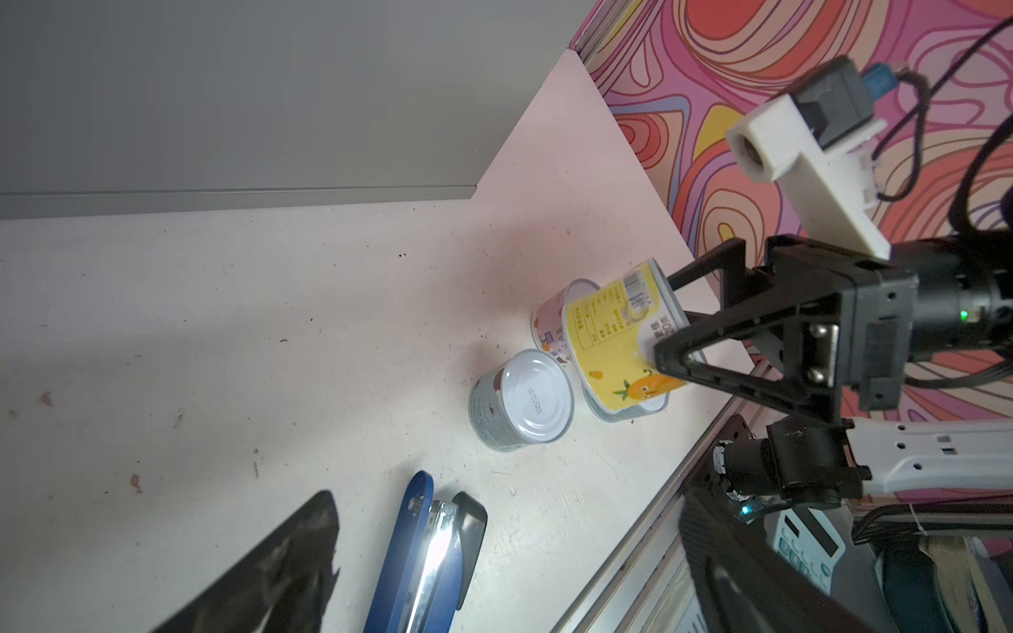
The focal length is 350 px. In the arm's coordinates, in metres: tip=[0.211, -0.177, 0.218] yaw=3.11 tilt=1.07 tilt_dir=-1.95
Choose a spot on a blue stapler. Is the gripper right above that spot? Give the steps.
Blue stapler: at (434, 548)
Where the gripper would land: (350, 518)
Gap right in the image ≈ 0.054 m
Gap up in the image ≈ -0.017 m
Image right, in the arm's axes = (cos(yaw), sin(yaw)) = (cos(3.11), sin(3.11)) = (-1.000, 0.032)
Image up, in the arm's axes = (-sin(yaw), cos(yaw)) = (-0.032, -1.000)
Move = gap right * image right + gap up * image up = 0.054 * (-1.000, 0.032) + (-0.017) * (-0.032, -1.000) = (-0.053, 0.019) m
Goal = tip + move = (0.211, -0.177) + (-0.053, 0.019) = (0.158, -0.158) m
Distance to move = sqrt((-0.053)^2 + 0.019^2) = 0.056 m
Lined up (within 0.02 m)? 0.056 >= 0.02, so no
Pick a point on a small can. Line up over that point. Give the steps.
Small can: at (522, 396)
Where the gripper would land: (350, 518)
Gap right in the image ≈ 0.106 m
Gap up in the image ≈ 0.082 m
Image right, in the arm's axes = (cos(yaw), sin(yaw)) = (cos(3.11), sin(3.11)) = (-1.000, 0.032)
Image up, in the arm's axes = (-sin(yaw), cos(yaw)) = (-0.032, -1.000)
Move = gap right * image right + gap up * image up = 0.106 * (-1.000, 0.032) + 0.082 * (-0.032, -1.000) = (-0.109, -0.079) m
Goal = tip + move = (0.211, -0.177) + (-0.109, -0.079) = (0.102, -0.256) m
Distance to move = sqrt((-0.109)^2 + (-0.079)^2) = 0.135 m
Lined up to begin with (within 0.02 m)? 0.135 >= 0.02, so no
